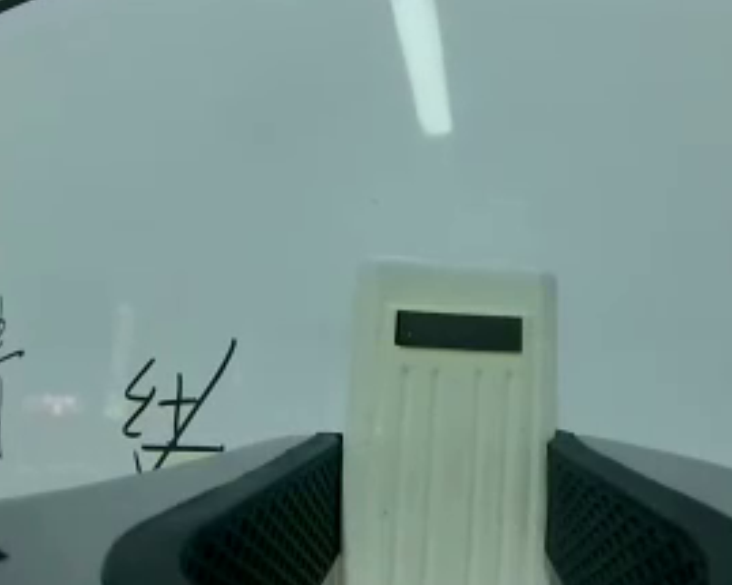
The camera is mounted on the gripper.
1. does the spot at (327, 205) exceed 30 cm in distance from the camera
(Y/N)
N
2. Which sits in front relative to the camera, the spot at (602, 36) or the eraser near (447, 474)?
The eraser near (447, 474)
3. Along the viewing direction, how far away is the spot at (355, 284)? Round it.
About 13 cm
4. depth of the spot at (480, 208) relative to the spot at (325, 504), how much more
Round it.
About 4 cm
